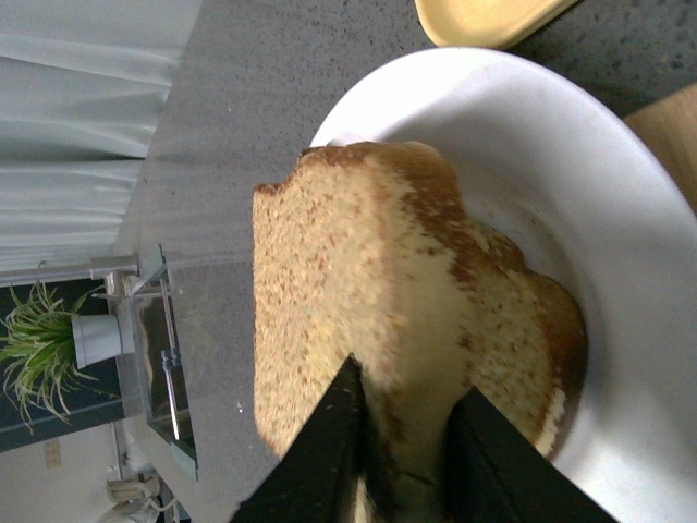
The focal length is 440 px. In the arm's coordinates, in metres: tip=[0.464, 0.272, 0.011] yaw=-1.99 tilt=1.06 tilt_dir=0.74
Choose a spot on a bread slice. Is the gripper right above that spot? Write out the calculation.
Bread slice: pixel (376, 269)
Going straight down, the gripper lands at: (383, 364)
Gap right in the picture ≈ 0.010 m
Gap up in the picture ≈ 0.025 m
Picture right, in the arm's axes = (cos(yaw), sin(yaw)) = (cos(-1.99), sin(-1.99)) = (-0.407, -0.913)
Picture up, in the arm's axes = (-sin(yaw), cos(yaw)) = (0.913, -0.407)
Move = gap right × picture right + gap up × picture up = 0.010 × (-0.407, -0.913) + 0.025 × (0.913, -0.407) = (0.019, -0.019) m
New position = tip + move = (0.464, 0.272) + (0.019, -0.019) = (0.483, 0.253) m
Distance to move = √(0.019² + (-0.019)²) = 0.027 m
Lined up (within 0.02 m)? 0.027 ≥ 0.02, so no
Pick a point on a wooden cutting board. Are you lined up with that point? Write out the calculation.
Wooden cutting board: pixel (667, 124)
Going straight down, the gripper lands at: (383, 364)
Gap right in the picture ≈ 0.026 m
Gap up in the picture ≈ 0.057 m
Picture right, in the arm's axes = (cos(yaw), sin(yaw)) = (cos(-1.99), sin(-1.99)) = (-0.407, -0.913)
Picture up, in the arm's axes = (-sin(yaw), cos(yaw)) = (0.913, -0.407)
Move = gap right × picture right + gap up × picture up = 0.026 × (-0.407, -0.913) + 0.057 × (0.913, -0.407) = (0.041, -0.047) m
New position = tip + move = (0.464, 0.272) + (0.041, -0.047) = (0.505, 0.225) m
Distance to move = √(0.041² + (-0.047)²) = 0.062 m
Lined up (within 0.02 m)? 0.062 ≥ 0.02, so no
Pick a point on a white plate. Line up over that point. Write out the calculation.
White plate: pixel (562, 177)
Going straight down, the gripper lands at: (383, 364)
Gap right in the picture ≈ 0.010 m
Gap up in the picture ≈ 0.045 m
Picture right, in the arm's axes = (cos(yaw), sin(yaw)) = (cos(-1.99), sin(-1.99)) = (-0.407, -0.913)
Picture up, in the arm's axes = (-sin(yaw), cos(yaw)) = (0.913, -0.407)
Move = gap right × picture right + gap up × picture up = 0.010 × (-0.407, -0.913) + 0.045 × (0.913, -0.407) = (0.037, -0.027) m
New position = tip + move = (0.464, 0.272) + (0.037, -0.027) = (0.501, 0.245) m
Distance to move = √(0.037² + (-0.027)²) = 0.046 m
Lined up before the move (within 0.02 m)? 0.046 ≥ 0.02, so no
